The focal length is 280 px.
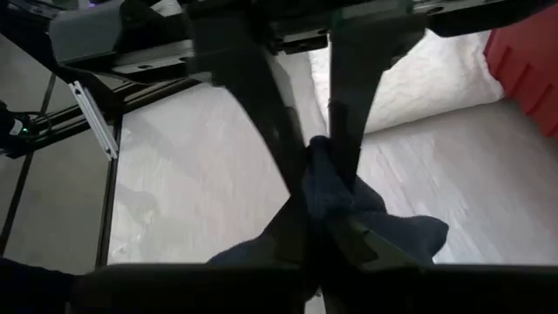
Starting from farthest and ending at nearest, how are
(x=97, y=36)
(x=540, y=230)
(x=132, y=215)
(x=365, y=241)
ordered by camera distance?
1. (x=132, y=215)
2. (x=540, y=230)
3. (x=97, y=36)
4. (x=365, y=241)

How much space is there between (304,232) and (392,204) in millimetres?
314

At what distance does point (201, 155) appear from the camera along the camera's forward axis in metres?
0.488

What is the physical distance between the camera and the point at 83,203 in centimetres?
52.1

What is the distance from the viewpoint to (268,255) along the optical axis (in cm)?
6.1

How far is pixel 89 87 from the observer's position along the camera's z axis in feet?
1.779

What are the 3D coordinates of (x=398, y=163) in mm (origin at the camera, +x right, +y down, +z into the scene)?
(158, 7, 377)

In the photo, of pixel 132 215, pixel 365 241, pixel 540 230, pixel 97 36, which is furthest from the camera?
pixel 132 215

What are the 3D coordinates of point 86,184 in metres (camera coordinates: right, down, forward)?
(-0.374, 0.051, 0.542)

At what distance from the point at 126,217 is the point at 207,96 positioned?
263 mm

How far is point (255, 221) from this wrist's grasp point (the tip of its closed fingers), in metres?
0.301

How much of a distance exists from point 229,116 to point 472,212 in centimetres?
39.0

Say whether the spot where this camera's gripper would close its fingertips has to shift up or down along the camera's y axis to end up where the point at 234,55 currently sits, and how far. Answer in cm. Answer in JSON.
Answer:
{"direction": "up", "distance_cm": 5.5}

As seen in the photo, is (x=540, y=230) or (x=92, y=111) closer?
(x=540, y=230)

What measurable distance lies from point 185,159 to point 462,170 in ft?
1.376

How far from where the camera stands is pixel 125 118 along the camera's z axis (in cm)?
60.3

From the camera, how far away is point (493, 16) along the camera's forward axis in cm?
12.1

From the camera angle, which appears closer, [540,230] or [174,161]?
[540,230]

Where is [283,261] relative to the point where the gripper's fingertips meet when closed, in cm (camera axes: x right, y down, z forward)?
(-1.0, 0.3, -5.1)

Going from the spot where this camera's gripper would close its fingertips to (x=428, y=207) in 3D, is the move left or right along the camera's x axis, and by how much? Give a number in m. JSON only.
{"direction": "right", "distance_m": 0.169}

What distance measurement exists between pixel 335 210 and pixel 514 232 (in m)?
0.322

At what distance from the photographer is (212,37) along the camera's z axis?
0.323 feet

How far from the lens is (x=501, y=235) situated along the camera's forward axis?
0.993 feet

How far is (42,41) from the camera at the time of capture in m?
0.466

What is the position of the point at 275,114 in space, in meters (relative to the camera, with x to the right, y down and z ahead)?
(-0.002, -0.017, 0.108)

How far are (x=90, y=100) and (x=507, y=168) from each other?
2.220 ft

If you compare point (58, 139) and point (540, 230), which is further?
point (58, 139)
